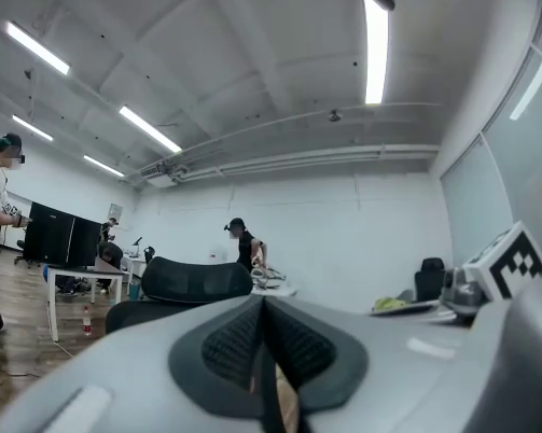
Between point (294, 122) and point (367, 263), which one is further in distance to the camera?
point (294, 122)

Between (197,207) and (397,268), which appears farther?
(197,207)

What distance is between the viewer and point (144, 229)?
163.11 inches

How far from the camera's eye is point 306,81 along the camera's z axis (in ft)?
7.129

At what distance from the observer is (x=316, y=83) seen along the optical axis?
2.192m

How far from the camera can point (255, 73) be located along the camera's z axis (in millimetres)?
2077

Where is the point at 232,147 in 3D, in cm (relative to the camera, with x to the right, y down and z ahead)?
(-86.9, -159.4, 346.1)

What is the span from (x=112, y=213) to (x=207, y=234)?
145.97 inches

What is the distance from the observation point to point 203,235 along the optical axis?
3.343 meters

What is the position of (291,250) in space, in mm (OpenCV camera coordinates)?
(345, 567, 2684)

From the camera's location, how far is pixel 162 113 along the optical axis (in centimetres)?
251.8

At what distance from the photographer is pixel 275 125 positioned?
111.01 inches

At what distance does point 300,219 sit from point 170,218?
3.342 m

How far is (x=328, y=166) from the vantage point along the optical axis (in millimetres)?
2930

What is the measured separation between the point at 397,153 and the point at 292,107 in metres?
1.953

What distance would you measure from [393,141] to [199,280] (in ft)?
11.569

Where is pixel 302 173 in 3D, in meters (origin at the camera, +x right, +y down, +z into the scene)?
(0.606, -0.817, 3.057)

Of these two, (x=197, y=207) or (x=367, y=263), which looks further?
(x=197, y=207)

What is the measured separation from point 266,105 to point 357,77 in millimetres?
1635

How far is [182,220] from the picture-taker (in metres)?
3.695

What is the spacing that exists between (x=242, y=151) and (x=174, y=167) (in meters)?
1.832
